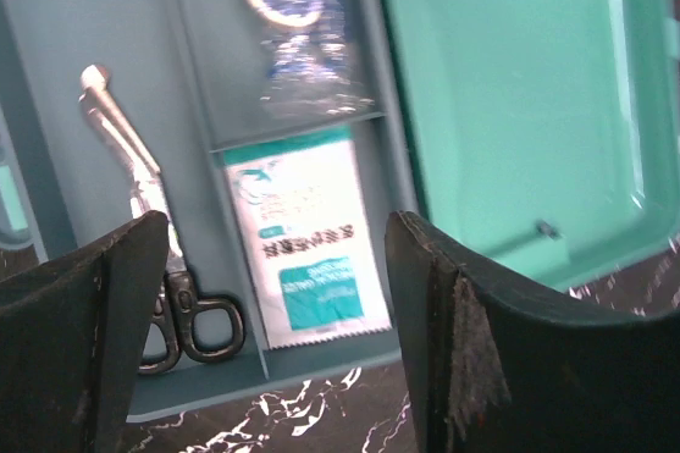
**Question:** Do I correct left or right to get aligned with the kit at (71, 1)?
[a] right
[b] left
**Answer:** b

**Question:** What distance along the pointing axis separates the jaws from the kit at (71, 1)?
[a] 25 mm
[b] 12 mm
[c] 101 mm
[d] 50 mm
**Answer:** c

